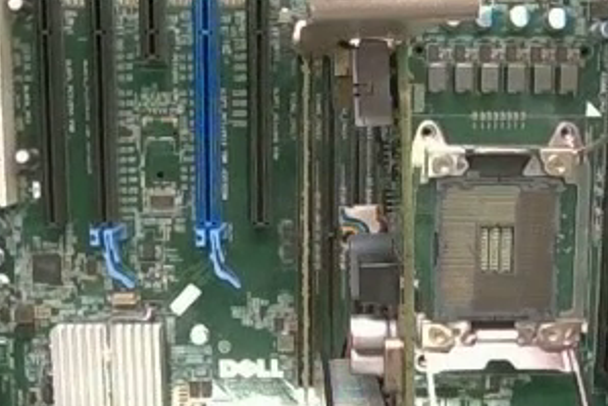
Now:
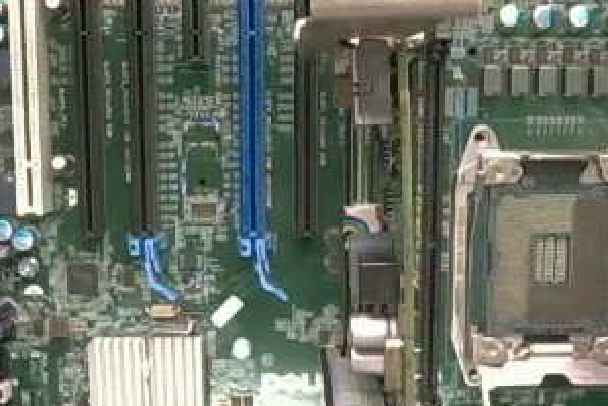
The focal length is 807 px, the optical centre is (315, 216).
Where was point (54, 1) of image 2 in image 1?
[16, 2]
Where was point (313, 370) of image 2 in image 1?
[268, 355]
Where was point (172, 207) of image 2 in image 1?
[131, 199]
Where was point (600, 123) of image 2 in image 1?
[542, 118]
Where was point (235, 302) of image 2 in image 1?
[193, 291]
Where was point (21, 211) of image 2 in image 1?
out of view
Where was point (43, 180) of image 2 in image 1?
[7, 173]
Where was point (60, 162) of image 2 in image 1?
[23, 156]
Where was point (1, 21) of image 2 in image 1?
out of view
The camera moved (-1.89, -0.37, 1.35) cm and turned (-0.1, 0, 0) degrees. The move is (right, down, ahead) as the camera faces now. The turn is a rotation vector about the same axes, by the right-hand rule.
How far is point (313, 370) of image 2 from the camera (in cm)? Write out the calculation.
Same point in image 1: (268, 355)
Lens distortion: small
With the camera's turn undone = (268, 355) rotated by (0.1, 0, 0) degrees = (268, 354)
Parallax in x = 268 - 313 = -45 px
Pixels from centre = 268 - 315 = -47 px
Depth = (focal length · move right - pixels from centre · move ahead) / parallax = (807 · (-1.89) - (-47) · 1.35) / (-45) = (-1525.23 - (-63.45)) / (-45) = -1461.78 / (-45) = 32.5 cm
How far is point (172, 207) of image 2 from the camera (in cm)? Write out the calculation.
Same point in image 1: (131, 199)
Lens distortion: small
With the camera's turn undone = (131, 199) rotated by (0.1, 0, 0) degrees = (131, 198)
Parallax in x = 131 - 172 = -41 px
Pixels from centre = 131 - 315 = -184 px
Depth = (focal length · move right - pixels from centre · move ahead) / parallax = (807 · (-1.89) - (-184) · 1.35) / (-41) = (-1525.23 - (-248.4)) / (-41) = -1276.83 / (-41) = 31.1 cm
